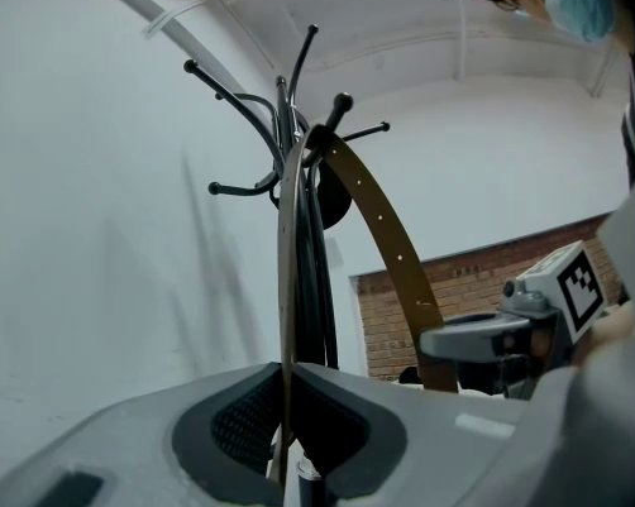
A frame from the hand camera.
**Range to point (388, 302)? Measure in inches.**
53.0 in.

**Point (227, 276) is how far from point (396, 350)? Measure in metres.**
1.286 m.

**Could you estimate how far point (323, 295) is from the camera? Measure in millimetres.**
225 mm.

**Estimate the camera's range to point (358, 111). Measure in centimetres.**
182.4 cm.

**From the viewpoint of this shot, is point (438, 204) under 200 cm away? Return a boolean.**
True

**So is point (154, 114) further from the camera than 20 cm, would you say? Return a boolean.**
True

